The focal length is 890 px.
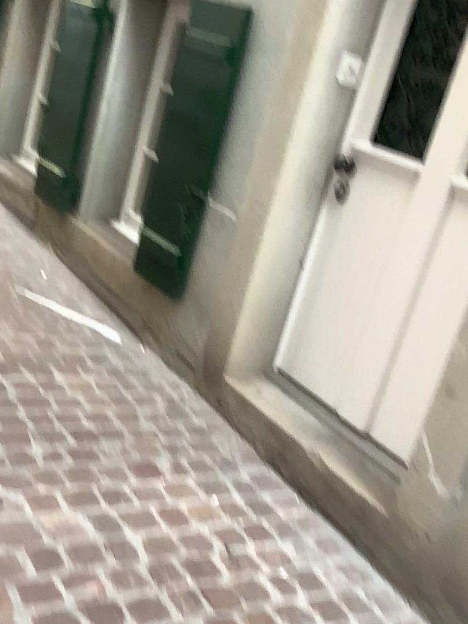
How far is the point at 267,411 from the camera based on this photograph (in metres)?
2.88

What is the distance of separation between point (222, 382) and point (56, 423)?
25.9 inches

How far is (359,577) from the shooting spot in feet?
7.73

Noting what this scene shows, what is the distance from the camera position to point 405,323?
269 centimetres

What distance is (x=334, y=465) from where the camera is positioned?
2.63 metres

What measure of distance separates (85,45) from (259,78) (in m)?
1.49

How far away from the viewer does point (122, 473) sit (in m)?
2.51

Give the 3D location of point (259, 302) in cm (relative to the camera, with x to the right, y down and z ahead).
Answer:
(9, -3, 304)

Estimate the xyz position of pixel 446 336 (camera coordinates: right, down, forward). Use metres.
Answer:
(0.61, 0.07, 2.52)

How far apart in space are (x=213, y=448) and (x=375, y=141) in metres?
1.11

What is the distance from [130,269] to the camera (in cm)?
372

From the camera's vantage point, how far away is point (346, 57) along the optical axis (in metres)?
2.89

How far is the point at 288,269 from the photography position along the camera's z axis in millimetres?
3062

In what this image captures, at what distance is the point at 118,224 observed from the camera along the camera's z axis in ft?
13.3

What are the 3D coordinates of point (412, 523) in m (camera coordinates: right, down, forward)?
(0.48, 0.56, 2.31)
